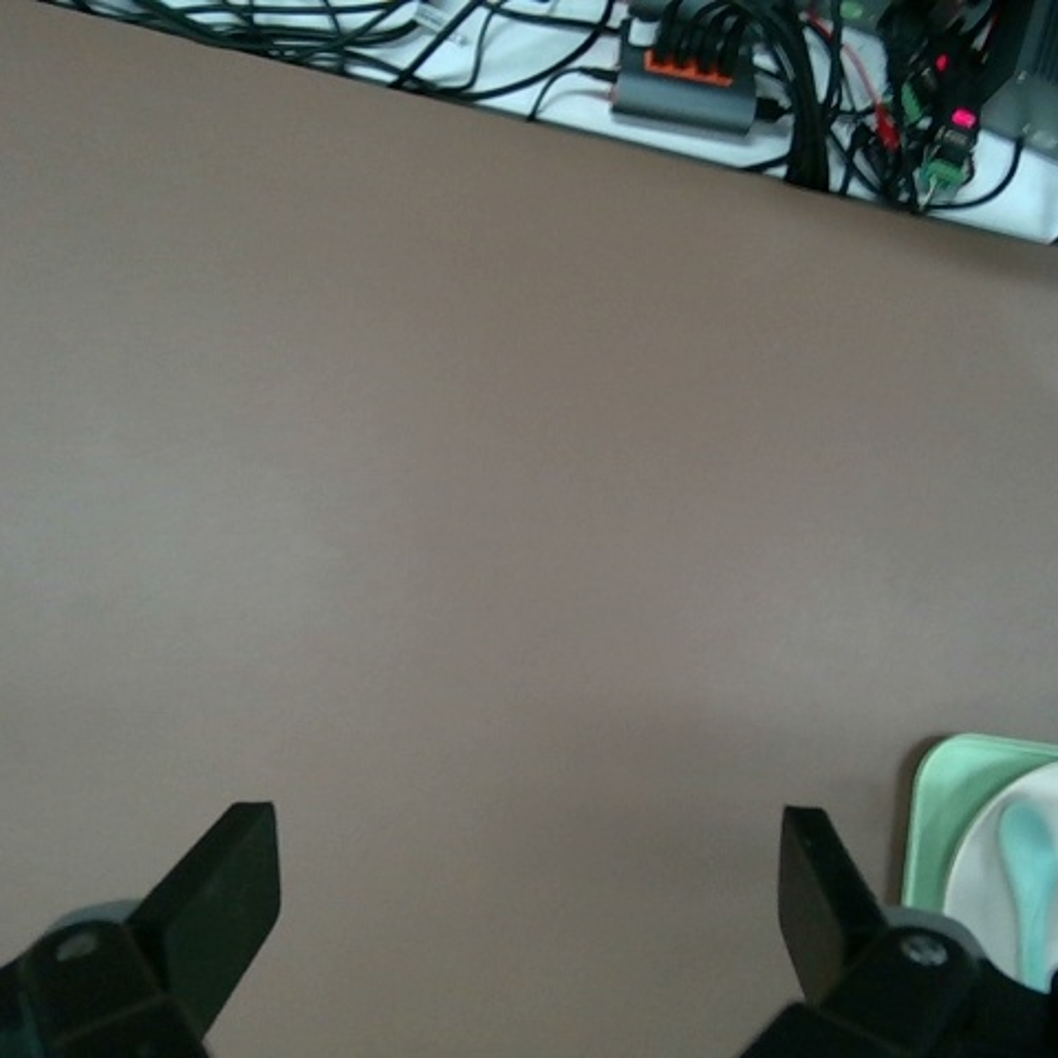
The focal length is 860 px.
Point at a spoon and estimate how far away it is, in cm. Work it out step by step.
Position in the image: (1023, 832)
Endpoints: (1020, 800), (1046, 965)
Size in pixels = sqrt((1046 - 1020)**2 + (965 - 800)**2) = 167 px
True size ~ 10.3 cm
Depth = focal length * true size / size in pixels = 860 * 10.3 / 167 = 53.0 cm
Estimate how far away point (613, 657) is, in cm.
51.9
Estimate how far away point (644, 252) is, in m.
0.545
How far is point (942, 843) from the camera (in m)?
0.531
